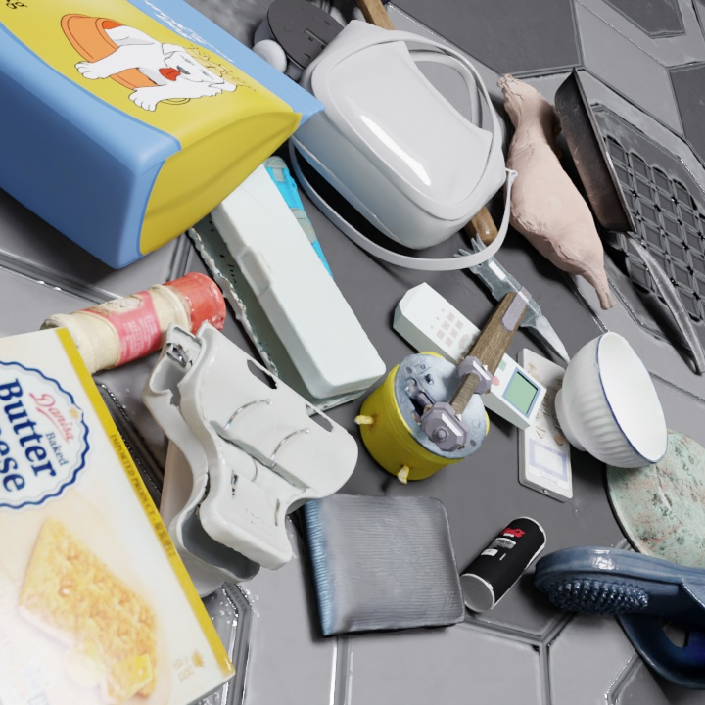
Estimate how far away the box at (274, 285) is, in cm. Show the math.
Edge pixels: (236, 188), (342, 404)
Physical span parallel to the image plane ≈ 17.0 cm
Span in the image = sqrt((342 - 236)^2 + (404 - 188)^2) = 241 px
Focal length ≈ 900 px
Distance from the camera = focal length * physical span / span in the image = 900 * 17.0 / 241 = 63.5 cm
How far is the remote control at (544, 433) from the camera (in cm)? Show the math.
Edge pixels: (538, 354), (546, 495)
Physical span parallel to the image plane ≈ 12.1 cm
Span in the image = sqrt((546 - 538)^2 + (495 - 354)^2) = 141 px
Distance from the camera = focal length * physical span / span in the image = 900 * 12.1 / 141 = 77.2 cm
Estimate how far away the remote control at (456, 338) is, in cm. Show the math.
Edge pixels: (400, 299), (535, 418)
Physical span parallel to the image plane ≈ 14.7 cm
Span in the image = sqrt((535 - 400)^2 + (418 - 299)^2) = 180 px
Distance from the camera = focal length * physical span / span in the image = 900 * 14.7 / 180 = 73.5 cm
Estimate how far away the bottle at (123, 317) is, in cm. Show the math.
Edge pixels: (41, 328), (208, 277)
Physical span parallel to the image plane ≈ 10.6 cm
Span in the image = sqrt((208 - 41)^2 + (328 - 277)^2) = 175 px
Distance from the camera = focal length * physical span / span in the image = 900 * 10.6 / 175 = 54.5 cm
